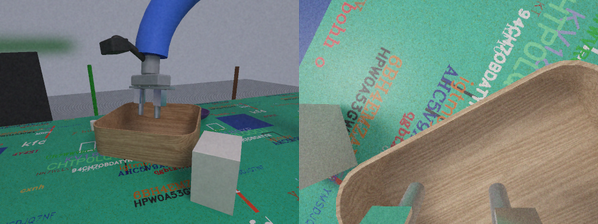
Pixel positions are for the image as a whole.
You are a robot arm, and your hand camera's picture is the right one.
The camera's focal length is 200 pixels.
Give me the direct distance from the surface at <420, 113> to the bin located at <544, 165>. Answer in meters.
0.151 m
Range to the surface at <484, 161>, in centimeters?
22.1 cm
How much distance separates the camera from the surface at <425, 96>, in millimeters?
237 mm
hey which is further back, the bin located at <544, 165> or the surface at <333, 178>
the surface at <333, 178>
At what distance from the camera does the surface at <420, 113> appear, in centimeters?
23.8 cm
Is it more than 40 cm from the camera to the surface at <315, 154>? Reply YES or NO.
NO
